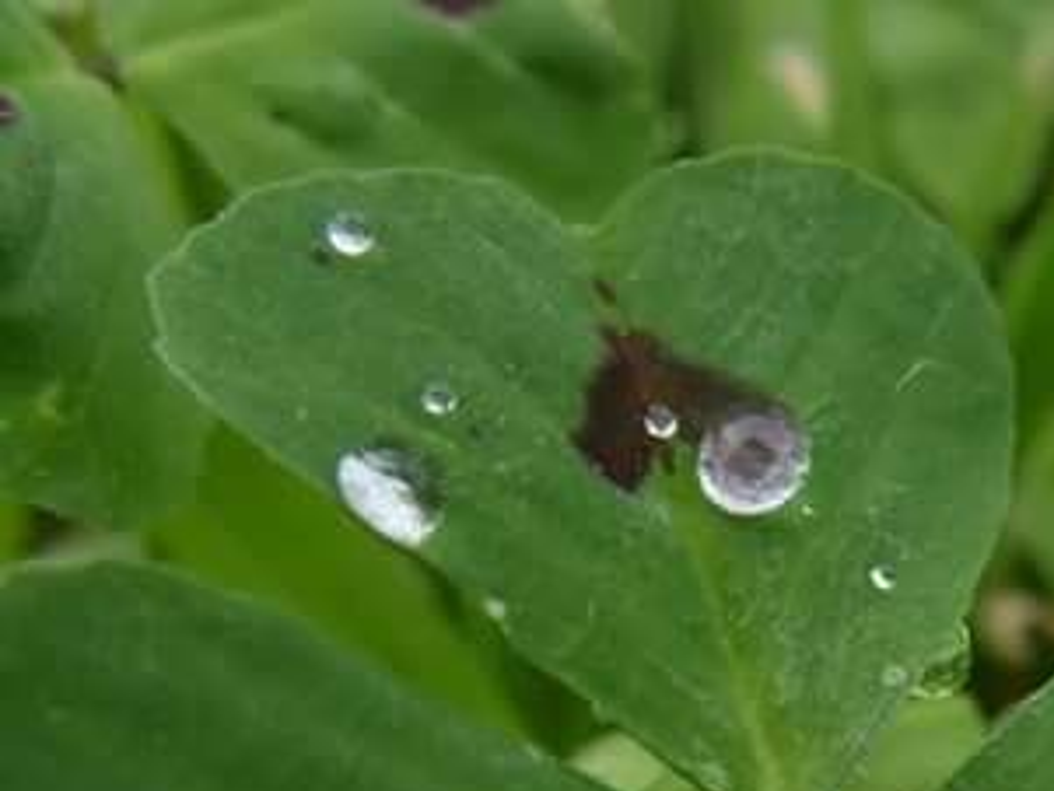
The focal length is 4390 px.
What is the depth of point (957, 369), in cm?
10.2
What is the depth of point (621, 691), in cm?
9.7
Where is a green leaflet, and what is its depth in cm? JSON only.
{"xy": [548, 358], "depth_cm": 9.9}
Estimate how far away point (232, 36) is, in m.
0.117
